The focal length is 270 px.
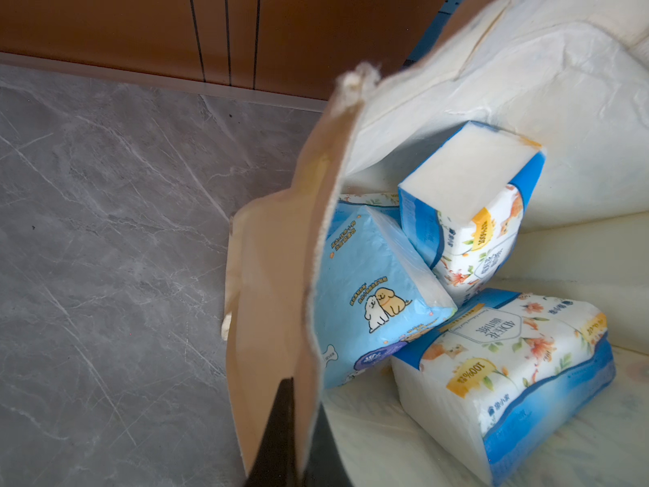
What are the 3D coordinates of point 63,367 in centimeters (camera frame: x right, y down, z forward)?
(-27.8, 12.4, 26.6)

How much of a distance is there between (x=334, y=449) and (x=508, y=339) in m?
0.178

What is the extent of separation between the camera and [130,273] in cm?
30.2

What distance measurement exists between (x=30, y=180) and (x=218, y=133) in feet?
0.735

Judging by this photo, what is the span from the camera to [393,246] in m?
0.184

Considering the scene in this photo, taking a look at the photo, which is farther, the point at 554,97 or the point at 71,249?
the point at 71,249

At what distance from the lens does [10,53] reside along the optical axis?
1.061 ft

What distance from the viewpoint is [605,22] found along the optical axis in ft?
0.385

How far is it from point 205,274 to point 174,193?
0.351 ft

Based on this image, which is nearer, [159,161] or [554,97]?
[554,97]

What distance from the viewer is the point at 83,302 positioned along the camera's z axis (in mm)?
282

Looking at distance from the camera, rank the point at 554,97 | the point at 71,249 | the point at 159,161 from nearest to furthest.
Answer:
the point at 554,97
the point at 71,249
the point at 159,161

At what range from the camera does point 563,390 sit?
0.192 meters

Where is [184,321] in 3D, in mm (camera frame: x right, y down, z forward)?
(-166, 86, 309)

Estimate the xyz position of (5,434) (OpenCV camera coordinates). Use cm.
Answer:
(-31.5, 17.7, 24.3)

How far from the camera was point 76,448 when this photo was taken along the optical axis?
0.257 m

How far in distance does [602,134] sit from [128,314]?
0.423 meters

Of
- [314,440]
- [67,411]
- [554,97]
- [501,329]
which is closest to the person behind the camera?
[314,440]

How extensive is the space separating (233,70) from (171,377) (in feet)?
1.258

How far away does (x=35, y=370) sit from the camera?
0.259 m

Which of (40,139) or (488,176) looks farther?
(40,139)

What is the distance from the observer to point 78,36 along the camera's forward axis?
1.027 ft

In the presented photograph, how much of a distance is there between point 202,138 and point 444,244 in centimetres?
33.0
